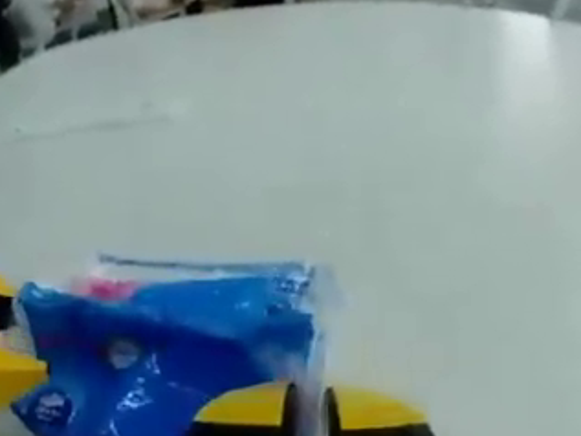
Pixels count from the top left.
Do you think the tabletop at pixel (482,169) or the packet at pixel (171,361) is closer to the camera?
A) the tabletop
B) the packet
B
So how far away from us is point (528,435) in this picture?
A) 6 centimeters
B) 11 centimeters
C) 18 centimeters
B
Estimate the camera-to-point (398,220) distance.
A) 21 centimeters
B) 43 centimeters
A
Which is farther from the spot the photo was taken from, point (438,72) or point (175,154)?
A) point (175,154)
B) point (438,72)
B
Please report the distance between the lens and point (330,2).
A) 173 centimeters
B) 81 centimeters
B
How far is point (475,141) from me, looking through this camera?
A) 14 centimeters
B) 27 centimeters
B
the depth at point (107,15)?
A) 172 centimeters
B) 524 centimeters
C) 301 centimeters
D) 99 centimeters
C
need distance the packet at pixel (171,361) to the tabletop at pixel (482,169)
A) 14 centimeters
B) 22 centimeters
B
